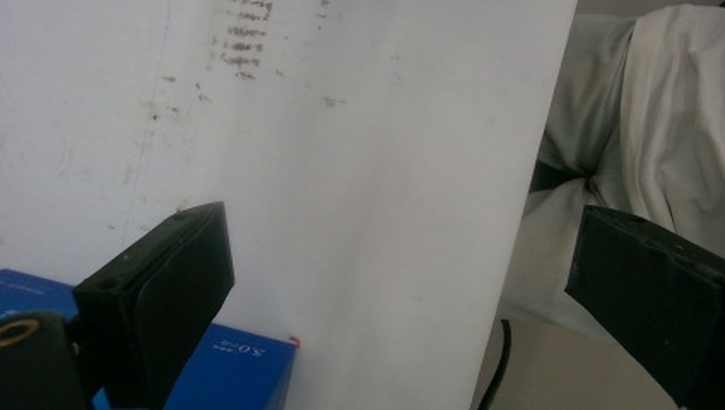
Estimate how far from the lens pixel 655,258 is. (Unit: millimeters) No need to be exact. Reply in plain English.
The scene depth at pixel 655,258 is 68 millimetres.
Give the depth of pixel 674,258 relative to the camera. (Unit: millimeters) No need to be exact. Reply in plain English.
The distance from the camera to pixel 674,258 is 65 millimetres.
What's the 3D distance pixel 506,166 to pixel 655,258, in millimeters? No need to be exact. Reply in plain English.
Straight-line distance, pixel 506,166 to pixel 655,258: 222 millimetres.
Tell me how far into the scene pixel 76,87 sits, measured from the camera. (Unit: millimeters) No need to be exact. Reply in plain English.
From the viewpoint of this photo, pixel 76,87 is 286 millimetres away.
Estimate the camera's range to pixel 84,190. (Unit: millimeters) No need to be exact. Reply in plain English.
From the viewpoint of this photo, pixel 84,190 is 289 millimetres away.
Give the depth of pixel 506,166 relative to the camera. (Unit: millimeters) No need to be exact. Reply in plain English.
From the lens, pixel 506,166 is about 280 millimetres away.
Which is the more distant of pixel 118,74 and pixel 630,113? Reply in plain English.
Of pixel 118,74 and pixel 630,113, the one sitting further away is pixel 630,113.
